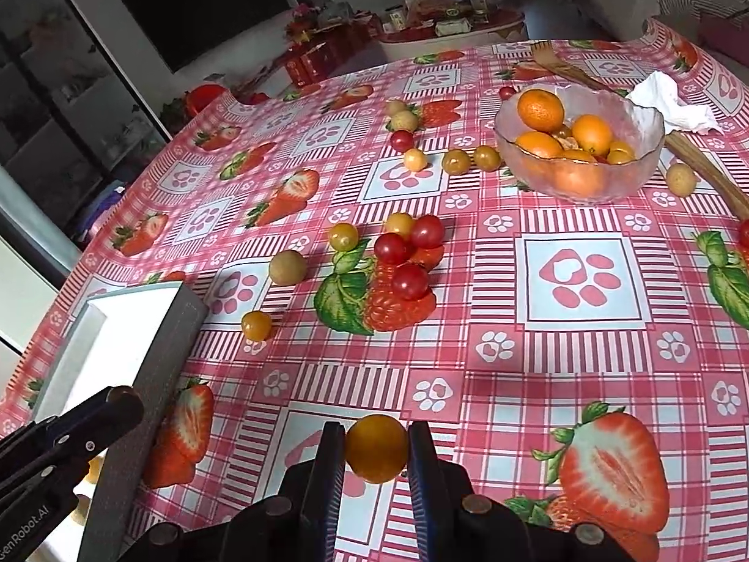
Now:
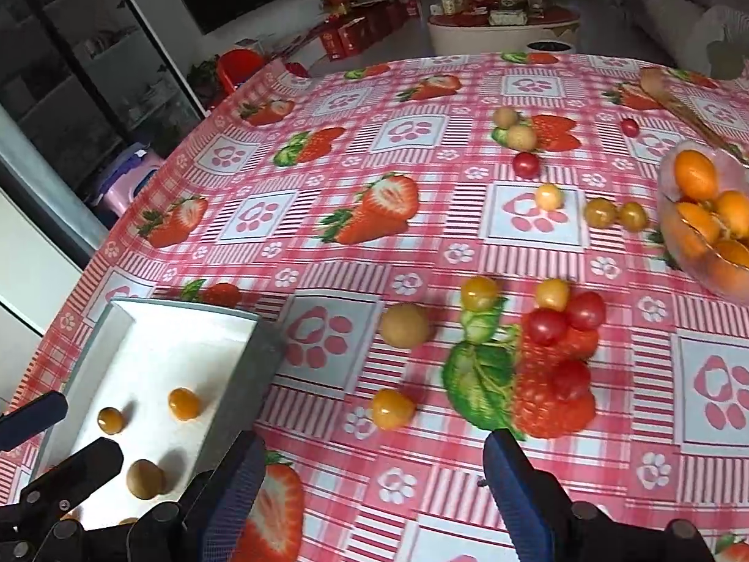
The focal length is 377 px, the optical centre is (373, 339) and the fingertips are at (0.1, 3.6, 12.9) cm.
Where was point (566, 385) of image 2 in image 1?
[403, 288]
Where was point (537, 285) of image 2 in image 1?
[389, 222]
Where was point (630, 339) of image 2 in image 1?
[473, 248]
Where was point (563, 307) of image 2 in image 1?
[407, 233]
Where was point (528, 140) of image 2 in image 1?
[407, 121]
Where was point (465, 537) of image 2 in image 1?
[322, 414]
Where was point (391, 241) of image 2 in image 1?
[292, 217]
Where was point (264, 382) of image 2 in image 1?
[191, 329]
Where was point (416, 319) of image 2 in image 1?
[292, 262]
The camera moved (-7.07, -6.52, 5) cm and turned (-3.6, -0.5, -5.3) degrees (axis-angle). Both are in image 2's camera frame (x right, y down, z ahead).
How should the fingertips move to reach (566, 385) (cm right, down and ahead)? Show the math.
In image 1: (403, 288)
Lens distortion: too large to triangulate
Estimated depth: about 16.1 cm
Right of the camera: about 9.2 cm
Down from the camera: about 2.2 cm
Offset = (right, down, depth) - fingertips = (9.2, 2.2, 16.1) - (0.1, 3.6, 12.9) = (9.1, -1.4, 3.2) cm
Between the fingers? no
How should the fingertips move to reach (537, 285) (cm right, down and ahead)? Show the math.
In image 1: (389, 222)
Lens distortion: too large to triangulate
Estimated depth: about 20.8 cm
Right of the camera: about 9.8 cm
Down from the camera: about -3.2 cm
Offset = (right, down, depth) - fingertips = (9.8, -3.2, 20.8) - (0.1, 3.6, 12.9) = (9.7, -6.8, 7.9) cm
Between the fingers? no
